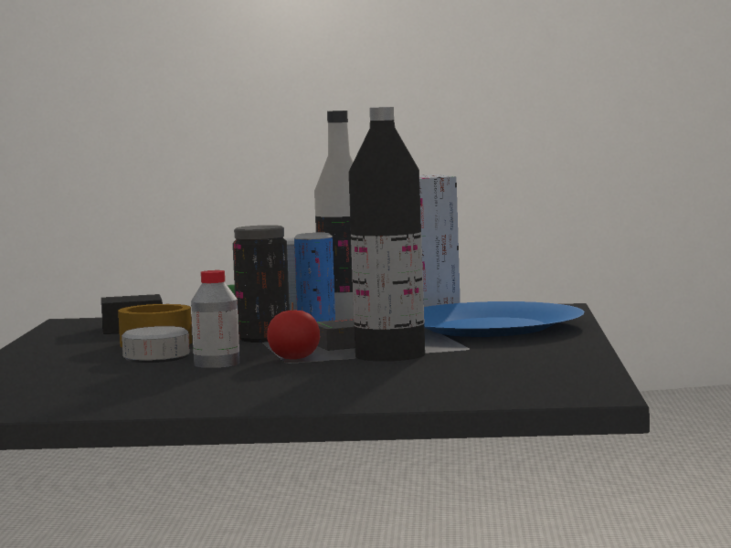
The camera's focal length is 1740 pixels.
Checking: how far is the jar located at (x=259, y=279) from my camera right now?
A) 8.53 m B) 2.32 m C) 4.44 m
Answer: B) 2.32 m
Given the plate located at (x=495, y=318) and the spot at pixel (x=621, y=117), return the one farther from the camera.
A) the plate located at (x=495, y=318) B) the spot at pixel (x=621, y=117)
Answer: B) the spot at pixel (x=621, y=117)
What is the distance between the bottle located at (x=215, y=322) and the can located at (x=315, y=275), measured point to point?
A) 0.13 m B) 0.44 m C) 0.19 m D) 0.29 m
Answer: D) 0.29 m
How far is the spot at pixel (x=165, y=325) located from the plate located at (x=495, y=318)?
A) 0.47 m B) 2.06 m C) 1.26 m D) 0.77 m
Answer: A) 0.47 m
Of the spot at pixel (x=197, y=38) and the can located at (x=315, y=275), which has the smaller depth?
A) the spot at pixel (x=197, y=38) B) the can located at (x=315, y=275)
Answer: B) the can located at (x=315, y=275)
how far is the spot at pixel (x=621, y=117) from the jar located at (x=259, y=279) in real life
A) 8.02 m B) 2.09 m C) 15.70 m D) 4.09 m
Answer: D) 4.09 m
I need to know which is nearer the camera, the spot at pixel (x=688, y=37) or the spot at pixel (x=159, y=341).
A) the spot at pixel (x=688, y=37) B) the spot at pixel (x=159, y=341)
Answer: B) the spot at pixel (x=159, y=341)
